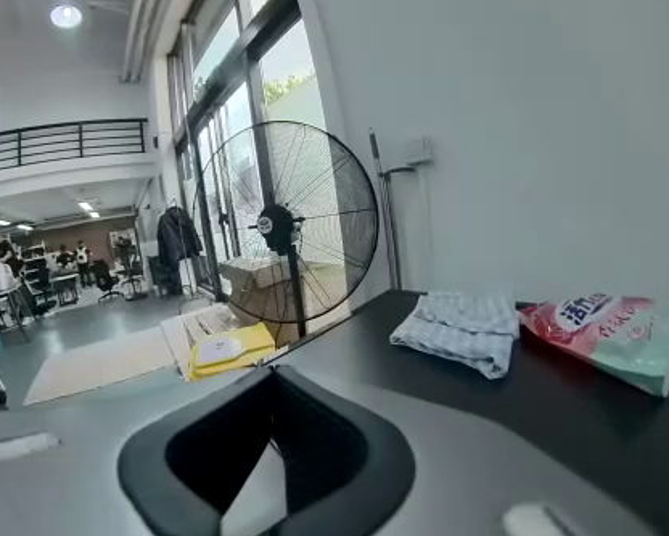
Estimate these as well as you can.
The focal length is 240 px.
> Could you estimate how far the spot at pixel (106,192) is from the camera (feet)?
11.6 feet
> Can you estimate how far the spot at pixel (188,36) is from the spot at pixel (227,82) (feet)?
6.1 feet
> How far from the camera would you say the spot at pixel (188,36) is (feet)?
7.1 feet
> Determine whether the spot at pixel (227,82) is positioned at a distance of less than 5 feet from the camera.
No
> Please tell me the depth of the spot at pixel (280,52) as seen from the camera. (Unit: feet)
4.7 feet
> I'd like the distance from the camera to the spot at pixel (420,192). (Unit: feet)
2.7 feet
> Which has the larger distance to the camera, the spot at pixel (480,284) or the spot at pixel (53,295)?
The spot at pixel (53,295)
